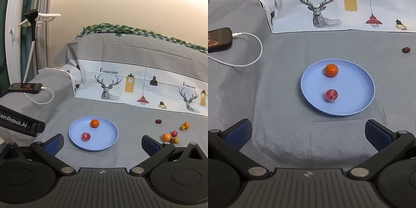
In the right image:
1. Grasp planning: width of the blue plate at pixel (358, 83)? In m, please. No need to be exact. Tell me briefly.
Something like 0.20 m.
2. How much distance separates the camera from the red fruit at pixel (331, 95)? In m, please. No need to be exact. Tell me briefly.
Somewhere near 0.43 m.
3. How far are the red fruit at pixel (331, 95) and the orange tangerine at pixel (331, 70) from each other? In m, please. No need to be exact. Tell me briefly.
roughly 0.09 m
